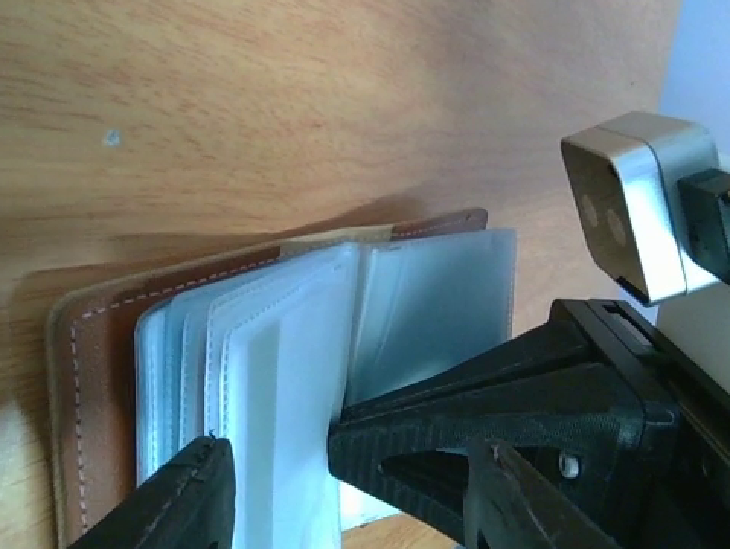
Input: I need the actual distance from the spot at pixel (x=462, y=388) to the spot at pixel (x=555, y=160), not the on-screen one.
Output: 20.6 cm
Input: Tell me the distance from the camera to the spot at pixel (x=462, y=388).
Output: 16.7 cm
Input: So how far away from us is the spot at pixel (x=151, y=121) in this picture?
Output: 10.4 cm
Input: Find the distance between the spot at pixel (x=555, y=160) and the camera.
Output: 33.3 cm
